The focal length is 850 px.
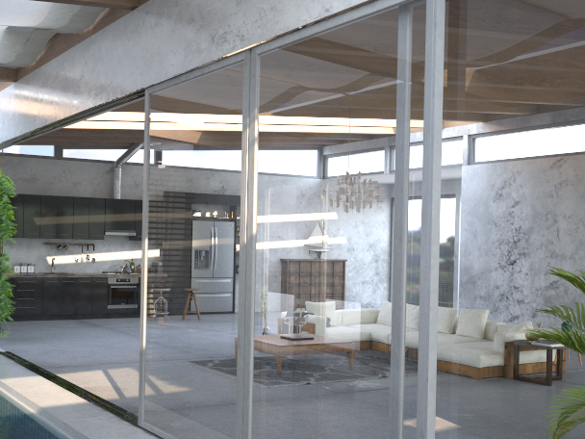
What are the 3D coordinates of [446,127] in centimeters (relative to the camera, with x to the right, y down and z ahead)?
(71, -43, 392)

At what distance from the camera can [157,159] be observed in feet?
22.3

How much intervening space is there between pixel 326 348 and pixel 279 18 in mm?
1976

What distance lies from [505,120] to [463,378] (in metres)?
1.15

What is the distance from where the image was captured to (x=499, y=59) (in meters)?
3.63

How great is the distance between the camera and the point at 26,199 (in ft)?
52.6

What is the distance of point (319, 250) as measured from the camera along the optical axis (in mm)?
4678

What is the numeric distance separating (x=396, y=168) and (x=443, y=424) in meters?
1.22

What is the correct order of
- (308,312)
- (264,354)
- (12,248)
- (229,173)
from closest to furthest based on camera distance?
1. (308,312)
2. (264,354)
3. (229,173)
4. (12,248)

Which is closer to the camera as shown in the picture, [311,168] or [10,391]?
[311,168]

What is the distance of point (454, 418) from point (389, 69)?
1698 millimetres

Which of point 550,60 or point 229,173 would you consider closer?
point 550,60

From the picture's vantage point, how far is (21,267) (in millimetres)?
16134

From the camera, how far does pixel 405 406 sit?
13.0 feet

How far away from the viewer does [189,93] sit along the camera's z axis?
6.30m

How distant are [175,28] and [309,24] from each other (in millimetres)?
1978

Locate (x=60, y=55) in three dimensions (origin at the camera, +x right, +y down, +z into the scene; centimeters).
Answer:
(-242, -171, 922)

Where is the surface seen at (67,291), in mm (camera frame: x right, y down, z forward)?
(-4138, 1333, 16112)

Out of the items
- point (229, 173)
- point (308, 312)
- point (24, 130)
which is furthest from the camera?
point (24, 130)

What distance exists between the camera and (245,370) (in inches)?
212

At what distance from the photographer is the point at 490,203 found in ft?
12.0

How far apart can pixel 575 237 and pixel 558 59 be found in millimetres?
715

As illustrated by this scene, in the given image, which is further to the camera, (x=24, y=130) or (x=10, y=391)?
(x=24, y=130)
